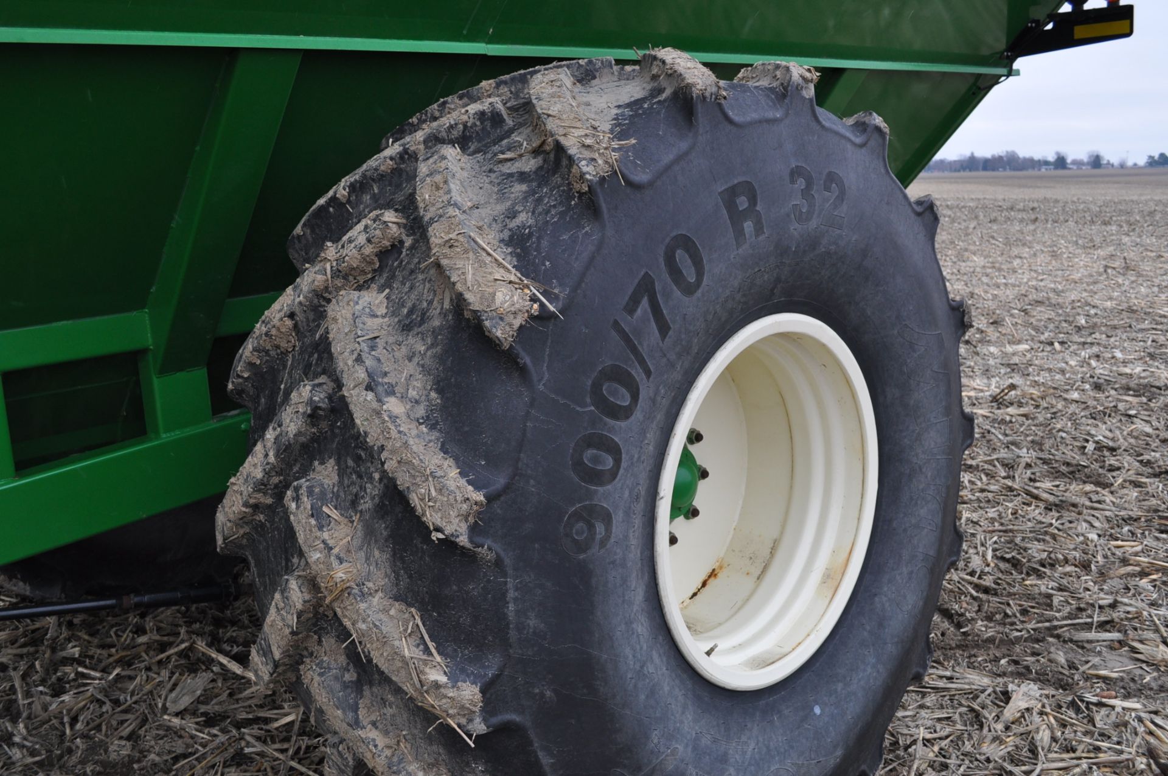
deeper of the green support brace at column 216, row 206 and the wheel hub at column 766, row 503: the wheel hub
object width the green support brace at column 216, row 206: 0.14 metres
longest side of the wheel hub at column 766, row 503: 0.90 metres
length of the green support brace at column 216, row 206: 0.72 metres
